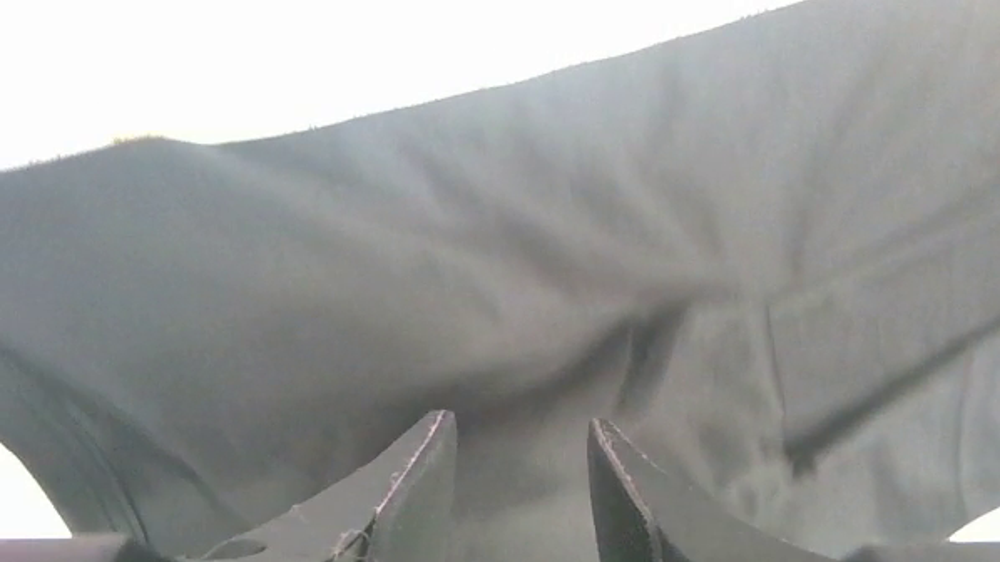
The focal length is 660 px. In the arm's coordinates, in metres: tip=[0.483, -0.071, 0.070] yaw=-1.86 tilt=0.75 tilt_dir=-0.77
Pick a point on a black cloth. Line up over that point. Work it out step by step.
Black cloth: pixel (766, 243)
Where the gripper would land: (451, 375)
Offset right in the picture ≈ 0.115 m
Offset up in the picture ≈ 0.036 m
Picture right, in the arm's axes = (cos(yaw), sin(yaw)) = (cos(-1.86), sin(-1.86)) = (-0.285, -0.958)
Picture up, in the arm's axes = (-sin(yaw), cos(yaw)) = (0.958, -0.285)
Move = offset right * picture right + offset up * picture up = 0.115 * (-0.285, -0.958) + 0.036 * (0.958, -0.285) = (0.002, -0.120) m
Target = tip + move = (0.483, -0.071) + (0.002, -0.120) = (0.485, -0.191) m
Length of the move = sqrt(0.002^2 + (-0.120)^2) = 0.120 m
Already lined up (within 0.02 m)? 0.120 >= 0.02, so no
